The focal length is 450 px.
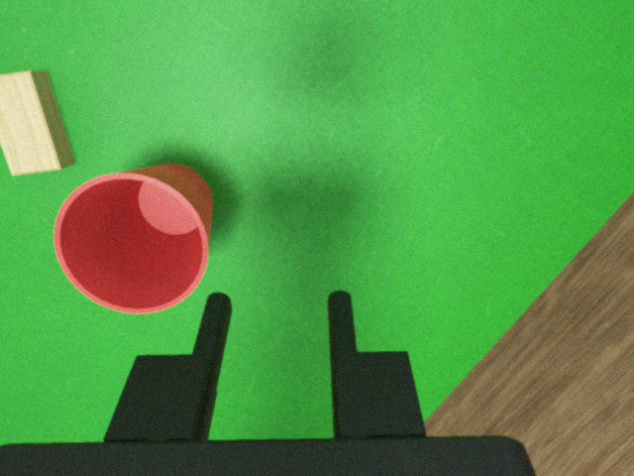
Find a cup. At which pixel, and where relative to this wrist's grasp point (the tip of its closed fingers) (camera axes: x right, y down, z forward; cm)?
[137, 237], offset (-11.6, -1.9, 19.0)

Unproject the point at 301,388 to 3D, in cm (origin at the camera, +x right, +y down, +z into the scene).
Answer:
(-1.4, 13.5, 40.2)

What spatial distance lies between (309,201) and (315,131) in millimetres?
53

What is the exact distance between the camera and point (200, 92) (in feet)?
1.036

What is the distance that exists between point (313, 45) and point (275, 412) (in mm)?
310

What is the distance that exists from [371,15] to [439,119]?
0.088 metres

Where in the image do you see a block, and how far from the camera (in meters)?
(32, 124), 0.291 meters

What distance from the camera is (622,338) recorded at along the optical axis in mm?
535

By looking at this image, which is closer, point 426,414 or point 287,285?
point 287,285

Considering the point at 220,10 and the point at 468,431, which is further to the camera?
the point at 468,431

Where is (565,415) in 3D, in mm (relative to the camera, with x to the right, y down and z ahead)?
(301, 214, 543)

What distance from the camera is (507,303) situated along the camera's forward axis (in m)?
0.390

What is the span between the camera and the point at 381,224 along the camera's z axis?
0.358 meters

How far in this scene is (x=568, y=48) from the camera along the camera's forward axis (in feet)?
1.065

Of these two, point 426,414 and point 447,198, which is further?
point 426,414

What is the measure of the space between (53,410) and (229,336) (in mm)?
168

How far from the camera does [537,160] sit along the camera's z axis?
350 millimetres

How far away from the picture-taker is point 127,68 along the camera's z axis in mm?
307

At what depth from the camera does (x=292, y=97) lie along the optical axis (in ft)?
1.054
